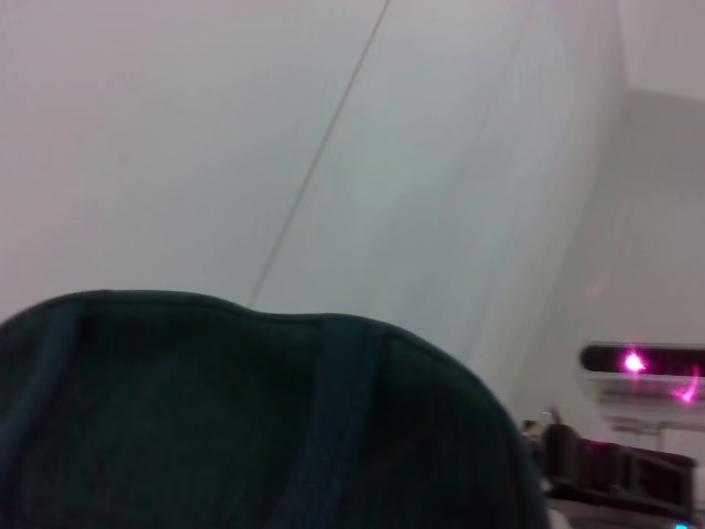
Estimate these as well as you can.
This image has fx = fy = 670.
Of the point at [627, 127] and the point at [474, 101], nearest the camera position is the point at [474, 101].
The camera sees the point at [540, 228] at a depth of 148.9 centimetres.
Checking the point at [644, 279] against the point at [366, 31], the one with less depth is the point at [366, 31].
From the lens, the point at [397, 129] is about 85.8 centimetres away.
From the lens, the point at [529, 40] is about 113.7 centimetres away.
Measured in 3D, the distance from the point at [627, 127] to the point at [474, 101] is 95.1 centimetres.
